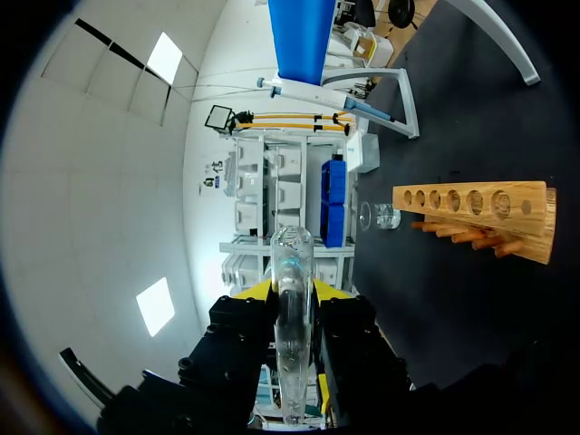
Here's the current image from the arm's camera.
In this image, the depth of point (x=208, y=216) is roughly 243 centimetres.
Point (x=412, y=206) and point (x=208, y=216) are 258 centimetres apart.
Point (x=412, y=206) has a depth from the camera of 21 centimetres.
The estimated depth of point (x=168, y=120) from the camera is 184 centimetres.
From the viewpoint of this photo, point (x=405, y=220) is 36 centimetres away.
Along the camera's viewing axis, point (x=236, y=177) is 185 centimetres out.
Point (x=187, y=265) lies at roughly 251 centimetres from the camera.
